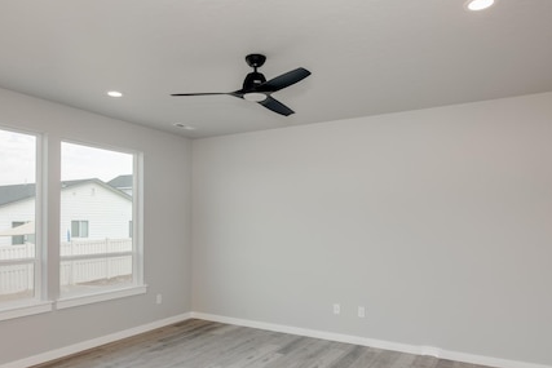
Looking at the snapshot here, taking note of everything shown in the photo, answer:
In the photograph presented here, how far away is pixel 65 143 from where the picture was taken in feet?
14.6

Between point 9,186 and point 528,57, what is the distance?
472cm

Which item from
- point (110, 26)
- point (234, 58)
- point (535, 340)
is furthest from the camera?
point (535, 340)

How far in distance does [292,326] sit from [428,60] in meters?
3.53

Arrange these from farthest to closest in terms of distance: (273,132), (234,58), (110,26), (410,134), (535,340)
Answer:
(273,132) → (410,134) → (535,340) → (234,58) → (110,26)

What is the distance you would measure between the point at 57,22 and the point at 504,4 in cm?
269

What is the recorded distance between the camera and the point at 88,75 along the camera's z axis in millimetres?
3482

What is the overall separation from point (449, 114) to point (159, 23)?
10.6 feet

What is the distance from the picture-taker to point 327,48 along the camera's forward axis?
301 cm

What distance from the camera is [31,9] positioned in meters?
2.43

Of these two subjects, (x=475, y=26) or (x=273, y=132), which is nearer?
(x=475, y=26)

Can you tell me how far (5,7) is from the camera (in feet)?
7.84

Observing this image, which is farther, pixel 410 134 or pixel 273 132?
pixel 273 132

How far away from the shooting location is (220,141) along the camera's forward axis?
5960 mm

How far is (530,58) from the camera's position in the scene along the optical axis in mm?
3273

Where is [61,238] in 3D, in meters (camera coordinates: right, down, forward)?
(-2.36, 0.60, 4.32)

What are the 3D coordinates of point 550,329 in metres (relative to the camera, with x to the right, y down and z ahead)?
(2.60, 1.40, 3.92)

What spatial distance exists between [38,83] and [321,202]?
3.31m

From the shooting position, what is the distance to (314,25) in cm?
266

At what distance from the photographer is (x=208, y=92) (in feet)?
13.0

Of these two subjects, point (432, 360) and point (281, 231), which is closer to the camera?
point (432, 360)

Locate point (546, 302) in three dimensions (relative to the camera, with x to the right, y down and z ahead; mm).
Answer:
(2578, 1147, 3961)

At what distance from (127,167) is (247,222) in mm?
1774
